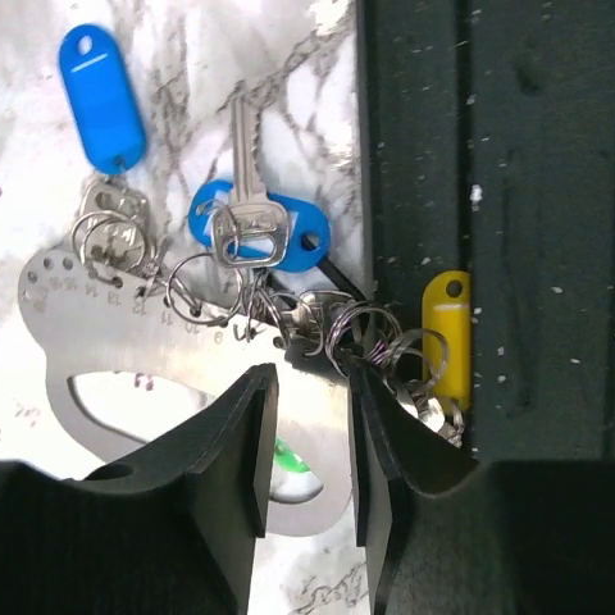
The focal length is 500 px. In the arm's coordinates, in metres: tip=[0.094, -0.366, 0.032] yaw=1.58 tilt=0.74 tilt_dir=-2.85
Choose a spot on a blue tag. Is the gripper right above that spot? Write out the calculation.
Blue tag: pixel (92, 67)
Spot straight below the gripper: (323, 366)
Gap right in the image ≈ -0.076 m
Gap up in the image ≈ 0.096 m
Image right, in the arm's axes = (cos(yaw), sin(yaw)) = (cos(1.58), sin(1.58)) = (-0.009, 1.000)
Image up, in the arm's axes = (-sin(yaw), cos(yaw)) = (-1.000, -0.009)
Move = gap right × image right + gap up × image up = -0.076 × (-0.009, 1.000) + 0.096 × (-1.000, -0.009) = (-0.095, -0.077) m
New position = tip + move = (0.094, -0.366) + (-0.095, -0.077) = (-0.001, -0.443) m
Distance to move = √((-0.095)² + (-0.077)²) = 0.122 m
Lined up (within 0.02 m)? 0.122 ≥ 0.02, so no
